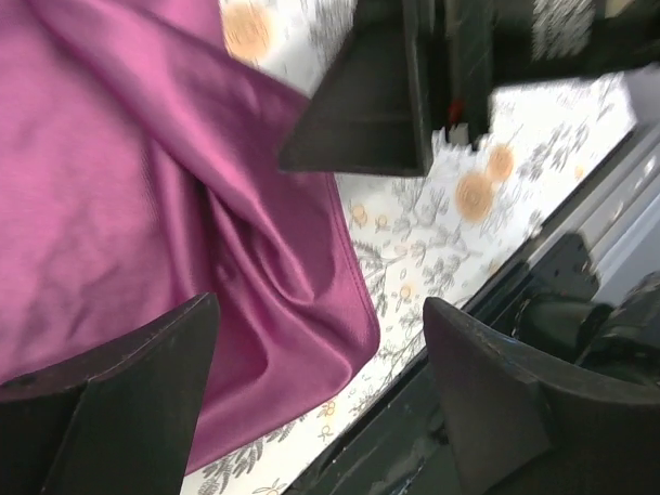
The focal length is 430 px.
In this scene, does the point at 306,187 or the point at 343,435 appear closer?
the point at 306,187

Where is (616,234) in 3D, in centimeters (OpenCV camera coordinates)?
(29.0, -1.3, 43.2)

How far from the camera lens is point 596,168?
41.3cm

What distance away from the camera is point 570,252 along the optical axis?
390 millimetres

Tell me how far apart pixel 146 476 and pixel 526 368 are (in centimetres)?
8.4

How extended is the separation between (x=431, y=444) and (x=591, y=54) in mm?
281

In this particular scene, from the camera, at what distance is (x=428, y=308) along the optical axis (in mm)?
146

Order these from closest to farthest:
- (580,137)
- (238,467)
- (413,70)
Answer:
(413,70) → (238,467) → (580,137)

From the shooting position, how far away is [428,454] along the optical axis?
1.067ft

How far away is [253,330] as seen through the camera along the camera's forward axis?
0.25 metres

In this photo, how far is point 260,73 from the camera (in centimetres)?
23.5

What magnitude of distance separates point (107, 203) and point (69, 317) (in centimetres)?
6.0

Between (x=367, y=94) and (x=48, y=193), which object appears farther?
(x=48, y=193)

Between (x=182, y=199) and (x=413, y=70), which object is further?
(x=182, y=199)

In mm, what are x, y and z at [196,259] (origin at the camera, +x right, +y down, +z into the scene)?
(-72, 6, 229)

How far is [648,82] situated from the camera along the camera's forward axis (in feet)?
1.46

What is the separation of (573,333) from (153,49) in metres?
0.32

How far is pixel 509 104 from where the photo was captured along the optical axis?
0.35 metres

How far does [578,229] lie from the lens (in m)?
0.40

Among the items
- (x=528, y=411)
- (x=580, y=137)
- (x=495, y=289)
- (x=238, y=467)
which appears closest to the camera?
(x=528, y=411)

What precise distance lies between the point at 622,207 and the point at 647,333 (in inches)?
9.20

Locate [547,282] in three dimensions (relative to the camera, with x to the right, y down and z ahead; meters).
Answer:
(0.193, 0.031, 0.377)

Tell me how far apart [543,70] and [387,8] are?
0.07m
